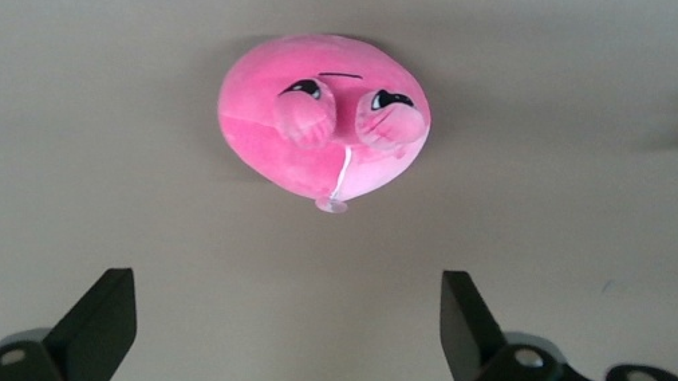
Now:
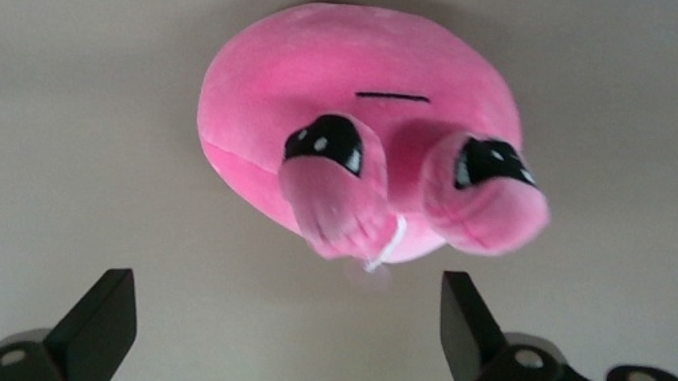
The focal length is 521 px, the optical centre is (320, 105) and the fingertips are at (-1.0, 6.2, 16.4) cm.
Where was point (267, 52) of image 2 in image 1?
[266, 57]
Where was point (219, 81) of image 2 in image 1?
[234, 77]
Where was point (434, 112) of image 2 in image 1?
[365, 83]
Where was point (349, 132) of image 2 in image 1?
[313, 83]
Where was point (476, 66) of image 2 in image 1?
[394, 65]
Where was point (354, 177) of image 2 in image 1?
[315, 100]
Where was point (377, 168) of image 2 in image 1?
[329, 102]
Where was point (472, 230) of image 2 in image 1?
[380, 130]
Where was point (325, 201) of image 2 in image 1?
[299, 111]
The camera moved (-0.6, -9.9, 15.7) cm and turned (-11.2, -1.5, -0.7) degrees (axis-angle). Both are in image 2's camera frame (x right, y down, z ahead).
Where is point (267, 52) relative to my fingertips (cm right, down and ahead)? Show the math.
Same point in image 1: (266, 57)
Lens distortion: small
With the camera's turn undone = (266, 57) rotated by (11.2, 1.5, 0.7) degrees = (279, -49)
Shift in y = -49 − 52 = -101 px
Pixels from centre = -49 − 105 = -154 px
Depth = (focal length × move down − pixels from centre × move ahead) ÷ shift = (521 × (-9.9) − (-154) × 15.7) ÷ (-101) = (-5157.9 − (-2417.8)) ÷ (-101) = -2740.1 ÷ (-101) = 27.1 cm
Right of the camera = (x − centre x) × depth ÷ focal length = (267 − 320) × 27.1 ÷ 521 = -2.8 cm
Down from the camera = (y − centre y) × depth ÷ focal length = (52 − 105) × 27.1 ÷ 521 = -2.8 cm
Offset = (right, down, depth) − fingertips = (-2.8, -2.8, 27.1) − (-1.0, 6.2, 16.4) = (-1.8, -9.0, 10.7) cm
Would closing now pinch that exact spot? no
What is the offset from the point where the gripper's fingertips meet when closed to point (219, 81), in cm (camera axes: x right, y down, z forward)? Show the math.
Same point in image 1: (234, 77)
Lens distortion: small
With the camera's turn undone = (234, 77) rotated by (11.2, 1.5, 0.7) degrees = (247, -28)
Shift in y = -28 − 81 = -109 px
Pixels from centre = -28 − 105 = -133 px
Depth = (focal length × move down − pixels from centre × move ahead) ÷ shift = (521 × (-9.9) − (-133) × 15.7) ÷ (-109) = (-5157.9 − (-2088.1)) ÷ (-109) = -3069.8 ÷ (-109) = 28.2 cm
Right of the camera = (x − centre x) × depth ÷ focal length = (219 − 320) × 28.2 ÷ 521 = -5.5 cm
Down from the camera = (y − centre y) × depth ÷ focal length = (81 − 105) × 28.2 ÷ 521 = -1.3 cm
Offset = (right, down, depth) − fingertips = (-5.5, -1.3, 28.2) − (-1.0, 6.2, 16.4) = (-4.5, -7.5, 11.8) cm
Would closing now pinch that exact spot? no
